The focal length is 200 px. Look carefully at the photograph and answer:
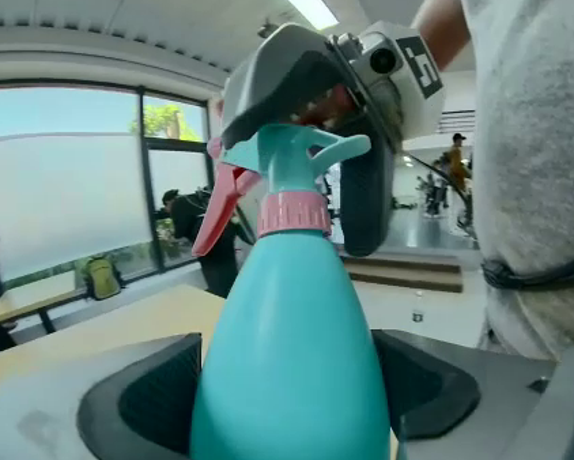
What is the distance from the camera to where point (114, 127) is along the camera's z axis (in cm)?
169.4

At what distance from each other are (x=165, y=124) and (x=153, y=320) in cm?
254.8

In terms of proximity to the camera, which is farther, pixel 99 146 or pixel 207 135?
pixel 207 135

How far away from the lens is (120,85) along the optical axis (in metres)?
1.618

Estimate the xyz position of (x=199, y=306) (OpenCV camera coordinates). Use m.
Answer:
(-0.284, 0.250, 0.612)

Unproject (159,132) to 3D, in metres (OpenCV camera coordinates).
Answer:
(-1.537, -1.190, 2.130)

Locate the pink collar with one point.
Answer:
(293, 215)

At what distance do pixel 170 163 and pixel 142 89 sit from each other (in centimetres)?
97.8

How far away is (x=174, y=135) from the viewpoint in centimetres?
229.9

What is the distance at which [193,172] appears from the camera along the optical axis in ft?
8.308

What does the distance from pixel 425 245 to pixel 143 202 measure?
3.413m

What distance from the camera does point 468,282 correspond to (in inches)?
68.78

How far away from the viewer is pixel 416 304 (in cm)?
169.6

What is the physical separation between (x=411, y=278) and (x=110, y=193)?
3323mm

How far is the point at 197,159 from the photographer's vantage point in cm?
256.7

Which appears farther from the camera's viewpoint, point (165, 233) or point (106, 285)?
point (165, 233)

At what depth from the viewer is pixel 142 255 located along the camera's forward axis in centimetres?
203.0

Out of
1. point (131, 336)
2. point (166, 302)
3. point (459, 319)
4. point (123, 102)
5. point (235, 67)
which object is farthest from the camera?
point (235, 67)
